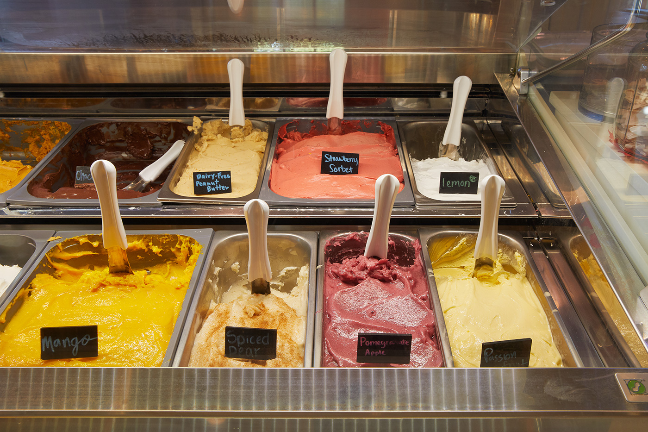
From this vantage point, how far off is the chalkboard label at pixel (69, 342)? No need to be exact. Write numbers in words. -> seventy-five centimetres
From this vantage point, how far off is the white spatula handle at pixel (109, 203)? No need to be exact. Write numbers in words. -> eighty-six centimetres
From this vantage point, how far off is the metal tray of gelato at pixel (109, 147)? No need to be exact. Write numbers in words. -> one hundred twenty-three centimetres
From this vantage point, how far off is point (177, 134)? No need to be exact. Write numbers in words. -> one hundred twenty-three centimetres
